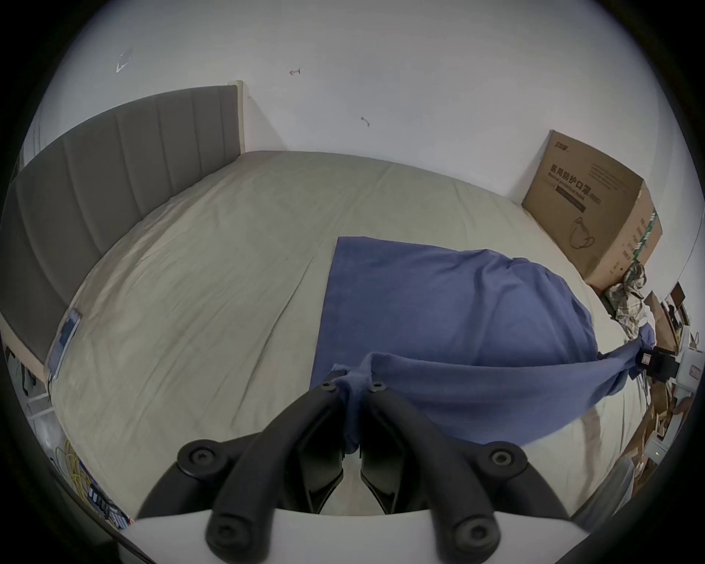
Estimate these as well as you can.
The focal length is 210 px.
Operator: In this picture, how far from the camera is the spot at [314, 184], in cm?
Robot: 52.7
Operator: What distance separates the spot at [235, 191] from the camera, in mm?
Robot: 470
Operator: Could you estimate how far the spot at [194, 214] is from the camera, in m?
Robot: 0.378
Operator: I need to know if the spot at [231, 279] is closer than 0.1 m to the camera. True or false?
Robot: false
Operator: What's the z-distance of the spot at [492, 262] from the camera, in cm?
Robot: 36.1
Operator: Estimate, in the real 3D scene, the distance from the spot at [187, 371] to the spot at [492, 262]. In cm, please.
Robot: 52.7
